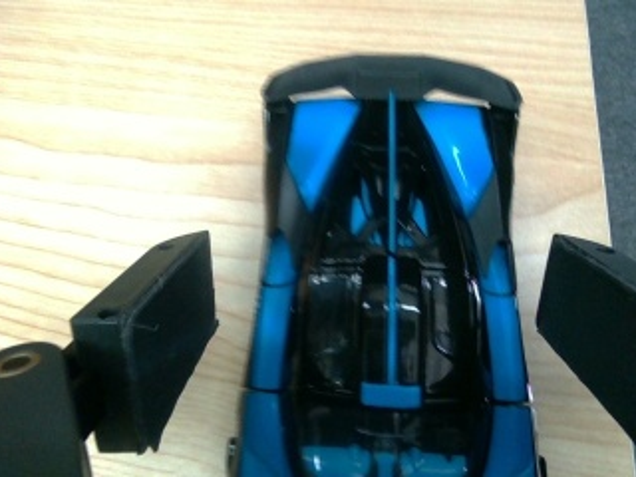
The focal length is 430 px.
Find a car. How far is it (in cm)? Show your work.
Pixel: (388, 390)
Opposite edges: (263, 266), (513, 266)
Size in the image = 513 - 263 = 250 px
Real size ~ 5.1 cm
Distance = focal length * real size / size in the image = 430 * 5.1 / 250 = 8.8 cm
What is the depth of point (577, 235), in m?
0.134
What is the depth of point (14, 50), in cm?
16.9
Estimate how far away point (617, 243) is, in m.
0.779
